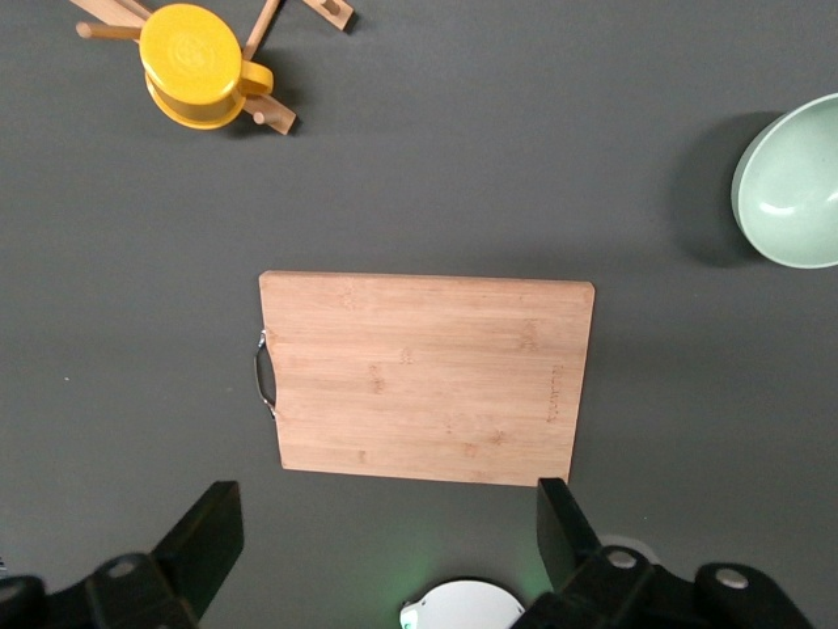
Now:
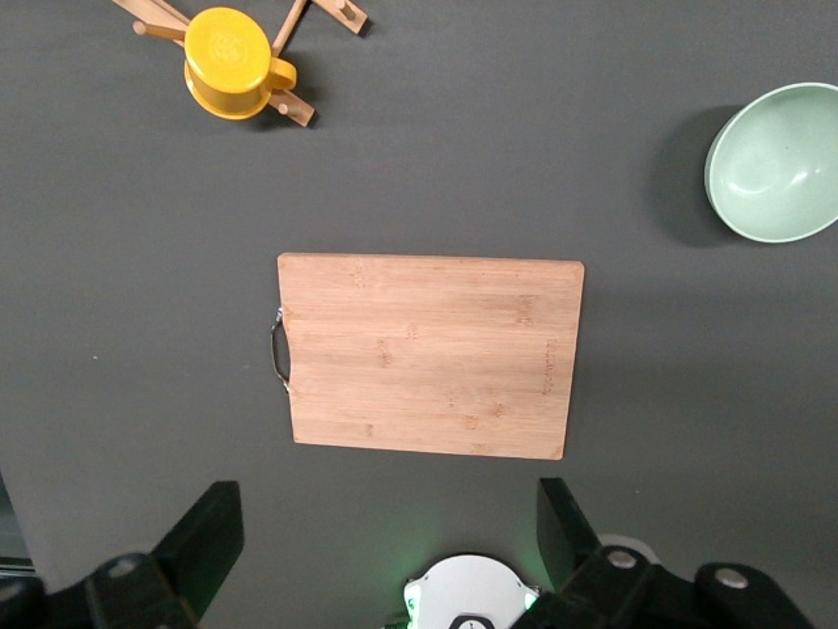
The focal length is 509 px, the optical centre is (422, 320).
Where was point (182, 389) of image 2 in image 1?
[162, 413]
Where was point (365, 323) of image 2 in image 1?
[356, 347]
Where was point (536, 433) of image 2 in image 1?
[539, 461]
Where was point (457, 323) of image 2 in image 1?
[455, 347]
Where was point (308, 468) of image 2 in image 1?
[298, 493]
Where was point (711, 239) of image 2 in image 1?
[735, 259]
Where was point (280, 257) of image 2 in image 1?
[262, 276]
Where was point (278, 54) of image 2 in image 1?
[252, 54]
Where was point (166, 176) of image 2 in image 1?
[134, 187]
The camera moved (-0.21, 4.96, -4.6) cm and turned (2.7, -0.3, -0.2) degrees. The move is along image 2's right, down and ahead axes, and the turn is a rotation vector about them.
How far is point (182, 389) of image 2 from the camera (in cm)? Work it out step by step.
Same point in image 1: (162, 413)
Lens distortion: small
With the camera's turn undone = (162, 413) rotated by (-2.7, 0.3, 0.2) degrees = (162, 437)
Shift in y = 437 - 389 = 48 px
Pixels from centre = 437 - 320 = 117 px
Depth = (focal length * move down - pixels from centre * move ahead) / shift = (509 * 4.96 - 117 * (-4.6)) / 48 = (2524.64 - (-538.2)) / 48 = 3062.84 / 48 = 63.8 cm
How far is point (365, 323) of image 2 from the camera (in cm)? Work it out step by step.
Same point in image 1: (356, 347)
Lens distortion: small
With the camera's turn undone = (356, 347) rotated by (-2.7, 0.3, 0.2) degrees = (358, 371)
Shift in y = 371 - 323 = 48 px
Pixels from centre = 371 - 320 = 51 px
Depth = (focal length * move down - pixels from centre * move ahead) / shift = (509 * 4.96 - 51 * (-4.6)) / 48 = (2524.64 - (-234.6)) / 48 = 2759.24 / 48 = 57.5 cm
